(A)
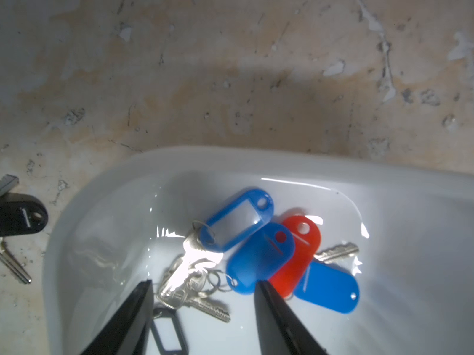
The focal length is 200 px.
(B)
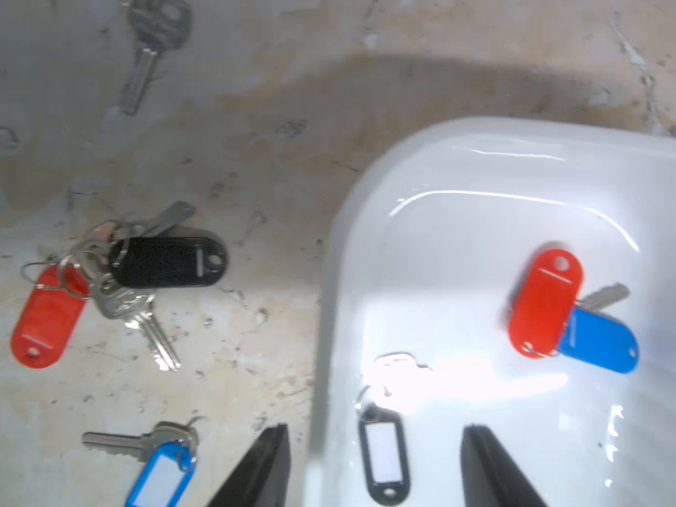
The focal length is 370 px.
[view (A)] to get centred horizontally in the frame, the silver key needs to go left.
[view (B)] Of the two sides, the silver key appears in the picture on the left.
